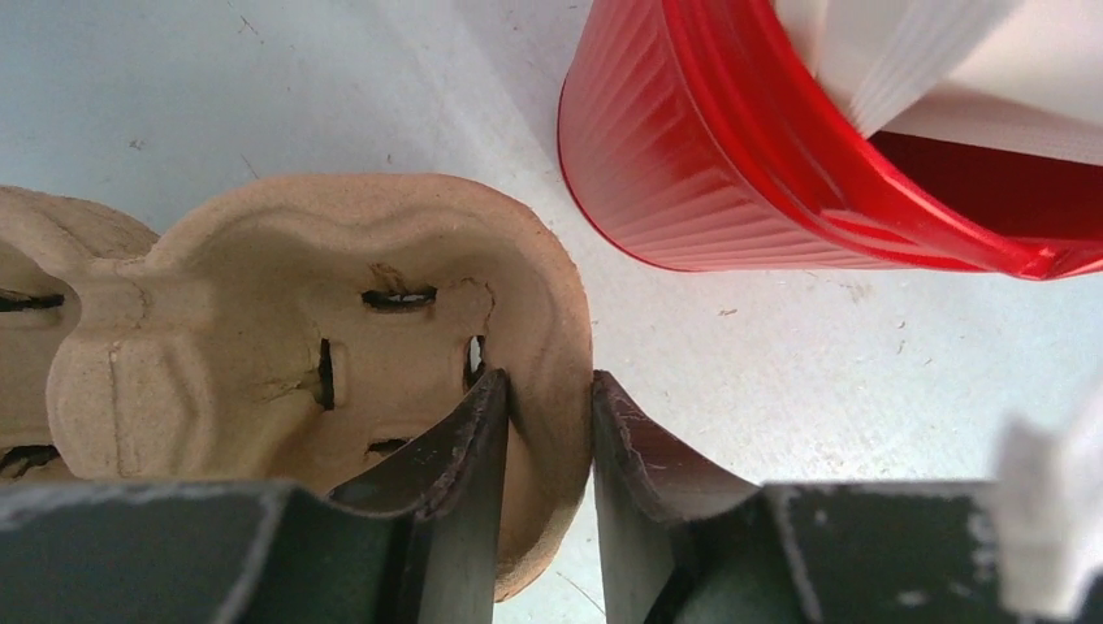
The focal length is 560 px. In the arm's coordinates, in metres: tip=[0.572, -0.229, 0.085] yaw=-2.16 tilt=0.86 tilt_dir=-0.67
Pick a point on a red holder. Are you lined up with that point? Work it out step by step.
Red holder: at (703, 156)
Spot straight below the gripper: (548, 380)
Offset right in the image ≈ 0.024 m
Offset up in the image ≈ 0.047 m
Image right, in the arm's axes = (cos(yaw), sin(yaw)) = (cos(-2.16), sin(-2.16)) = (-0.556, -0.831)
Image up, in the arm's axes = (-sin(yaw), cos(yaw)) = (0.831, -0.556)
Move = offset right × image right + offset up × image up = 0.024 × (-0.556, -0.831) + 0.047 × (0.831, -0.556) = (0.026, -0.046) m
New position = tip + move = (0.572, -0.229) + (0.026, -0.046) = (0.598, -0.275) m
Length of the move = √(0.026² + (-0.046)²) = 0.053 m
Lined up (within 0.02 m)? 0.053 ≥ 0.02, so no
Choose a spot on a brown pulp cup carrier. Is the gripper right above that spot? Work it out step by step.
Brown pulp cup carrier: at (299, 299)
Spot straight below the gripper: (548, 380)
Offset right in the image ≈ -0.072 m
Offset up in the image ≈ 0.023 m
Image right, in the arm's axes = (cos(yaw), sin(yaw)) = (cos(-2.16), sin(-2.16)) = (-0.556, -0.831)
Image up, in the arm's axes = (-sin(yaw), cos(yaw)) = (0.831, -0.556)
Move = offset right × image right + offset up × image up = -0.072 × (-0.556, -0.831) + 0.023 × (0.831, -0.556) = (0.059, 0.047) m
New position = tip + move = (0.572, -0.229) + (0.059, 0.047) = (0.631, -0.182) m
Length of the move = √(0.059² + 0.047²) = 0.075 m
Lined up (within 0.02 m)? 0.075 ≥ 0.02, so no
